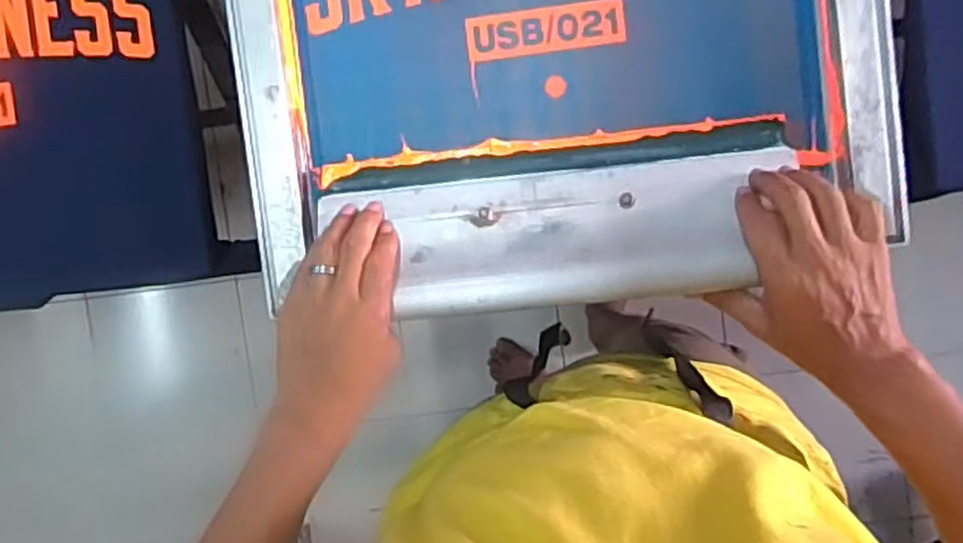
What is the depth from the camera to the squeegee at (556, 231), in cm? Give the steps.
Edges: (316, 219), (796, 165)
Physical size across the view ≈ 34.6 cm
Size in the image = √((796 - 316)² + (219 - 165)²) = 483 px
Focal length ≈ 750 px
Depth = focal length × physical size / size in the image = 750 × 34.6 / 483 = 53.7 cm
